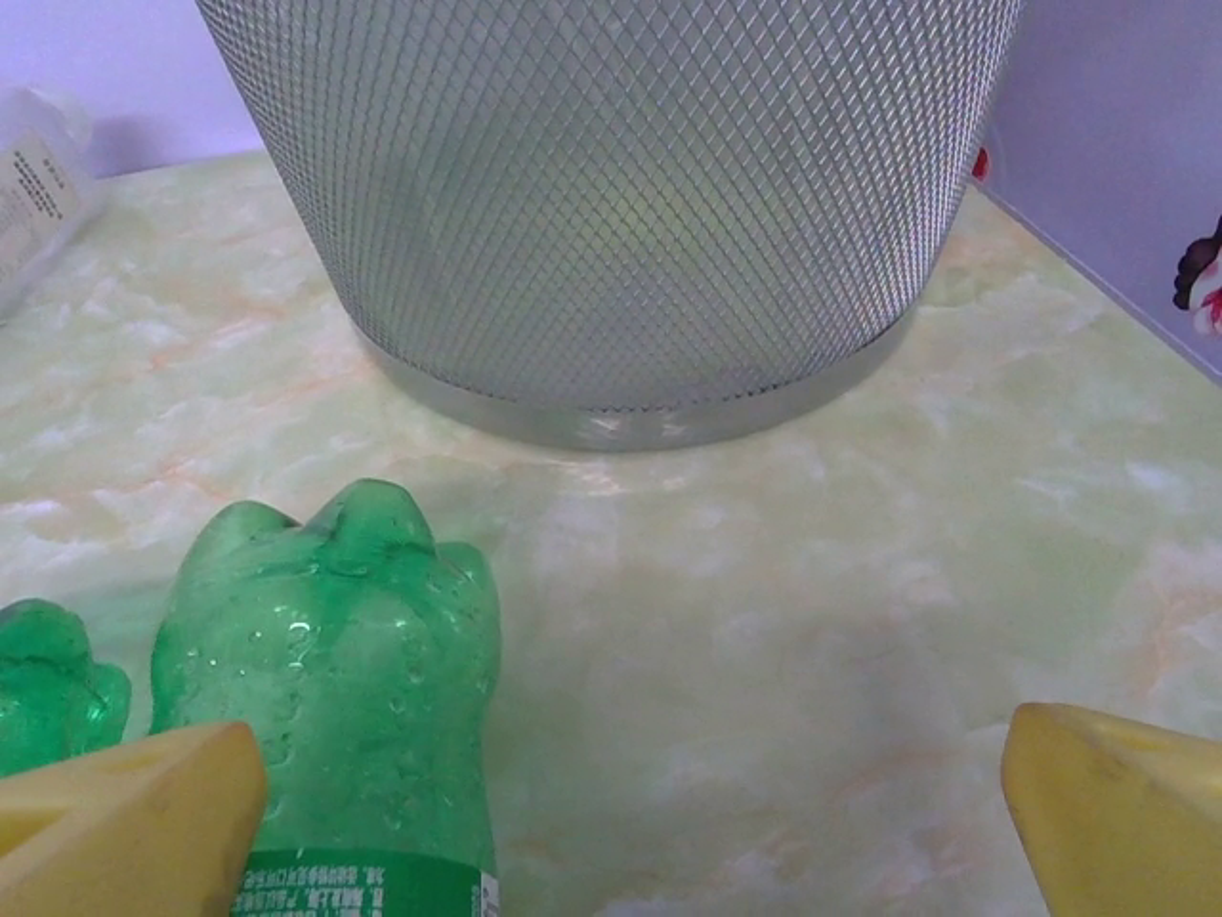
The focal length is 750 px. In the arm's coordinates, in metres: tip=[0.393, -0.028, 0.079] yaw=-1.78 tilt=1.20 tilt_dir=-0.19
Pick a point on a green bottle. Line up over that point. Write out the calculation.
Green bottle: at (340, 631)
Going straight down, the gripper lands at: (649, 894)
Gap right in the image ≈ -0.047 m
Gap up in the image ≈ 0.025 m
Image right, in the arm's axes = (cos(yaw), sin(yaw)) = (cos(-1.78), sin(-1.78)) = (-0.208, -0.978)
Image up, in the arm's axes = (-sin(yaw), cos(yaw)) = (0.978, -0.208)
Move = gap right × image right + gap up × image up = -0.047 × (-0.208, -0.978) + 0.025 × (0.978, -0.208) = (0.034, 0.041) m
Goal = tip + move = (0.393, -0.028) + (0.034, 0.041) = (0.427, 0.013) m
Distance to move = √(0.034² + 0.041²) = 0.053 m
Lined up before the move (within 0.02 m)? 0.053 ≥ 0.02, so no
